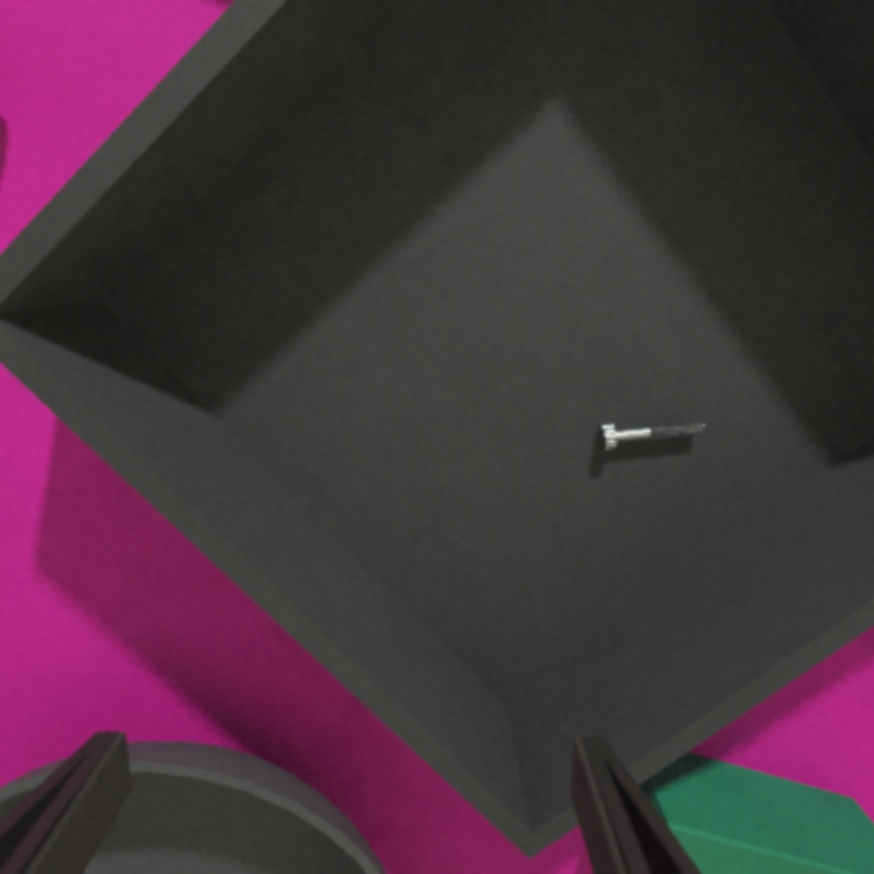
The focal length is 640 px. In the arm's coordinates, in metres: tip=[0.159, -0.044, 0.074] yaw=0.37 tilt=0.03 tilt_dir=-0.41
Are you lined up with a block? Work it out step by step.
Block: pixel (765, 822)
Where the gripper would land: (377, 515)
Error right in the picture ≈ 0.109 m
Error up in the picture ≈ -0.085 m
Picture right, in the arm's axes = (cos(yaw), sin(yaw)) = (cos(0.37), sin(0.37)) = (0.932, 0.362)
Picture up, in the arm's axes = (-sin(yaw), cos(yaw)) = (-0.362, 0.932)
Move = error right × picture right + error up × picture up = 0.109 × (0.932, 0.362) + (-0.085) × (-0.362, 0.932) = (0.132, -0.040) m
Goal = tip + move = (0.159, -0.044) + (0.132, -0.040) = (0.291, -0.084) m
Distance to move = √(0.132² + (-0.040)²) = 0.138 m
Lined up (within 0.02 m)? 0.138 ≥ 0.02, so no
